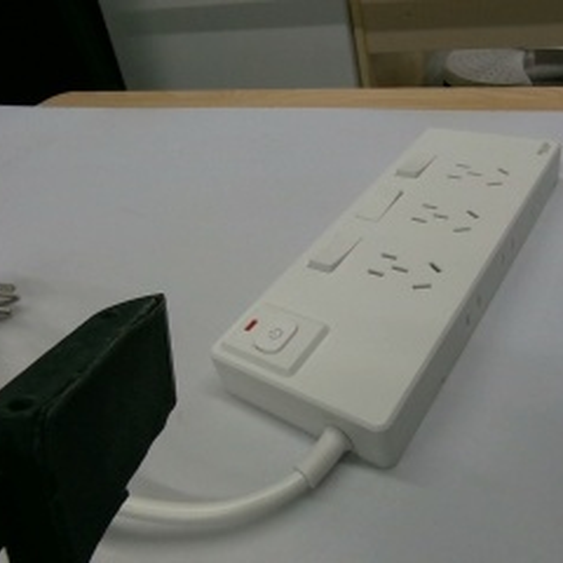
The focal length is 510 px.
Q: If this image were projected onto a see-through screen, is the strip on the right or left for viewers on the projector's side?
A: right
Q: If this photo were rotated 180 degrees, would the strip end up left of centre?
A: yes
